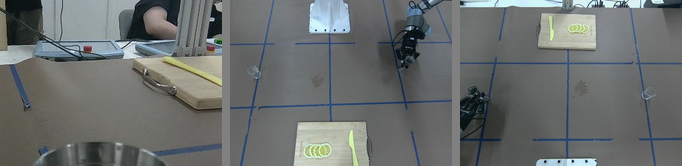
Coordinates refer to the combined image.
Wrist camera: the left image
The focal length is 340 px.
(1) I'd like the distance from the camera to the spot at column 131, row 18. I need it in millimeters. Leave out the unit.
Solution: 1888
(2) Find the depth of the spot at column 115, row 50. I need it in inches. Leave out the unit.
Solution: 46.7
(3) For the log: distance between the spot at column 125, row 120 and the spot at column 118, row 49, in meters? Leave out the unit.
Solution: 0.775
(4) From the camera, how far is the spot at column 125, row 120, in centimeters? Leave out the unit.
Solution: 45.3
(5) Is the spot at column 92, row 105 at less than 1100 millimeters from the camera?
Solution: yes
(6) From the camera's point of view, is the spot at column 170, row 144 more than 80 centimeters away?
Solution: no
